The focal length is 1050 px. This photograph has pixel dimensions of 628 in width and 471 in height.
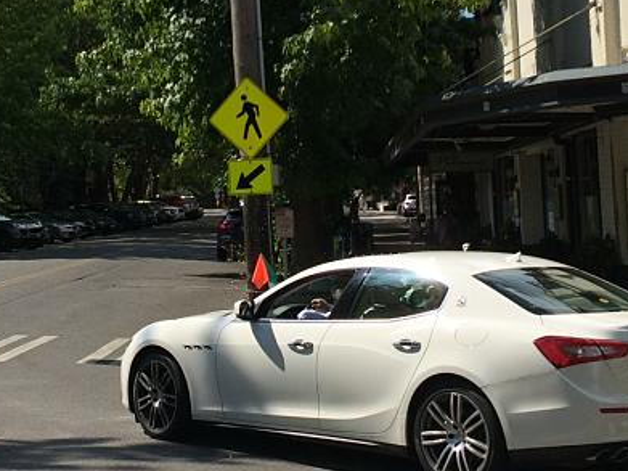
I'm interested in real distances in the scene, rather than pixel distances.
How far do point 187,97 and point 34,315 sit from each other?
448cm

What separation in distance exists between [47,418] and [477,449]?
4.45 metres

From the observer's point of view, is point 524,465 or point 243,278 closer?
point 524,465

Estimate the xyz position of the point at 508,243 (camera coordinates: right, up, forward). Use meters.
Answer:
(3.80, -0.16, 20.84)

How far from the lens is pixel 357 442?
708 cm

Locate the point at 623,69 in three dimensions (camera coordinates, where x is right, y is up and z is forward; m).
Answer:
(3.31, 1.77, 11.43)

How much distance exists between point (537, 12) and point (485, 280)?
1325 centimetres

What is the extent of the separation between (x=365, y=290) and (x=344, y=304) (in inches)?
7.0

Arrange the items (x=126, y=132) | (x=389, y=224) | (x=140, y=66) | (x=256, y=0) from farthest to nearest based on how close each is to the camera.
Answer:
(x=389, y=224), (x=126, y=132), (x=140, y=66), (x=256, y=0)

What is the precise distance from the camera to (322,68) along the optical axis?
15.5m

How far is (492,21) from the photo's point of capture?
23352mm

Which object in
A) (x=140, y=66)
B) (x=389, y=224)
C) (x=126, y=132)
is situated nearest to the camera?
(x=140, y=66)

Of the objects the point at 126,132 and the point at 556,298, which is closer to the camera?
the point at 556,298

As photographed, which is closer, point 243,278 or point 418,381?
point 418,381

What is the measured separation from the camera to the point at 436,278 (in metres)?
6.95

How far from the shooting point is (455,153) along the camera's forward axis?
74.1 feet

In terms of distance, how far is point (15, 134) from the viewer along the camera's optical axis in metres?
43.8

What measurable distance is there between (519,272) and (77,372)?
6692mm

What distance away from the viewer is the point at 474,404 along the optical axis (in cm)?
639

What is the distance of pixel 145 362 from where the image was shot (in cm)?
844

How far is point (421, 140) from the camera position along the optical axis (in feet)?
53.3

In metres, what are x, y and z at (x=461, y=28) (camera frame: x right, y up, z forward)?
(3.08, 4.32, 22.18)

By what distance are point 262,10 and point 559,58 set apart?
5147 mm
